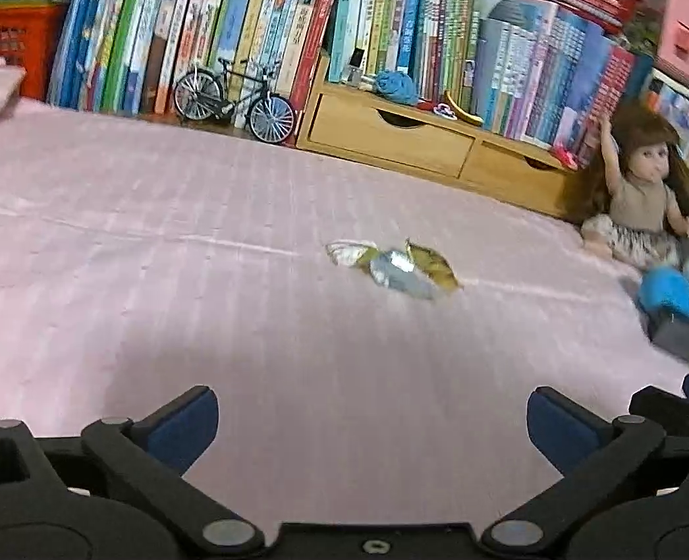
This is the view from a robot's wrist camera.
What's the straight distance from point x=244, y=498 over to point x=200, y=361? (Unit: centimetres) 9.4
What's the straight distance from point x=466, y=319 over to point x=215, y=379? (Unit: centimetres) 22.1
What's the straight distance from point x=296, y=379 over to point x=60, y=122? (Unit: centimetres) 45.7
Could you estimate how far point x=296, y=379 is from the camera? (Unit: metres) 0.294
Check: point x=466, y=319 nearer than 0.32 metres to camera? no
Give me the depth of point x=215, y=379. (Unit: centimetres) 27.5
